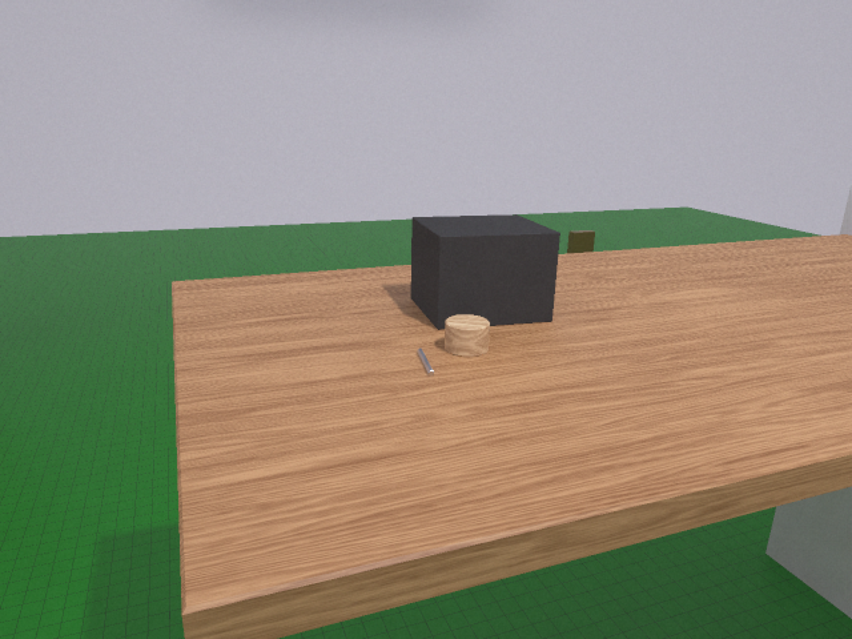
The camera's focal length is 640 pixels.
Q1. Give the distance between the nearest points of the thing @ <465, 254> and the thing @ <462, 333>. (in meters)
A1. 0.034 m

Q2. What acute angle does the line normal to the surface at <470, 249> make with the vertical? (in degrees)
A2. 90°

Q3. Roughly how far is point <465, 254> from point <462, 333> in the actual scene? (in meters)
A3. 0.091 m

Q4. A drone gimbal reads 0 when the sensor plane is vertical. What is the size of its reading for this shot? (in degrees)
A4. 19°

